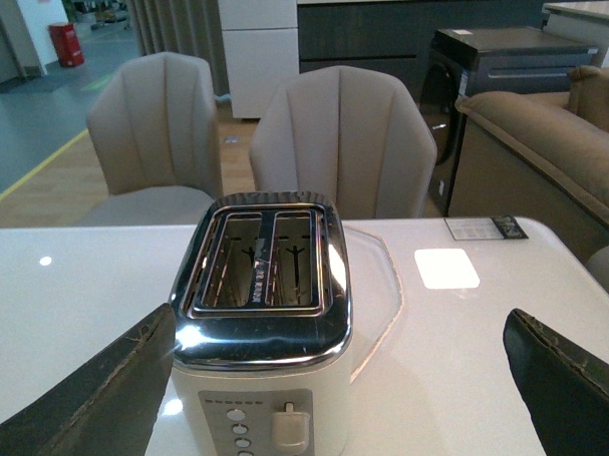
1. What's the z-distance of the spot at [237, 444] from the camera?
From where the picture was taken, the spot at [237, 444] is about 327mm away.
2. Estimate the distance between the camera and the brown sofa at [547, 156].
The camera is separated from the brown sofa at [547, 156] by 1253mm.
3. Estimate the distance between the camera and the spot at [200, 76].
The spot at [200, 76] appears at a camera distance of 1327mm.
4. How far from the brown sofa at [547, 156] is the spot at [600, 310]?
From the spot at [600, 310] to the brown sofa at [547, 156] it is 830mm.
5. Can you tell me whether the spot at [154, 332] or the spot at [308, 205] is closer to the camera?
Of the spot at [154, 332] and the spot at [308, 205], the camera is closer to the spot at [154, 332].
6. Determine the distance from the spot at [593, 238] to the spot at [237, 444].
Straight-line distance, the spot at [593, 238] to the spot at [237, 444]: 1142mm.
